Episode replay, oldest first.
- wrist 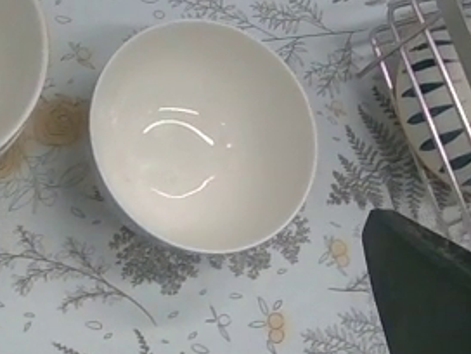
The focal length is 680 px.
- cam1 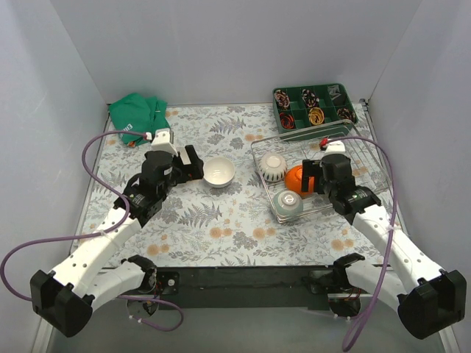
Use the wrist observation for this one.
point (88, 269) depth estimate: 35 cm.
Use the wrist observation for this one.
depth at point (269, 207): 35 cm.
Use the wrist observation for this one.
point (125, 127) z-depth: 36 cm.
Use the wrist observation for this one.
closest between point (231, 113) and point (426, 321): Point (426, 321).
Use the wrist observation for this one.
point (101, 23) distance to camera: 39 cm.
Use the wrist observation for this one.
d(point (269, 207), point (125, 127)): 9 cm.
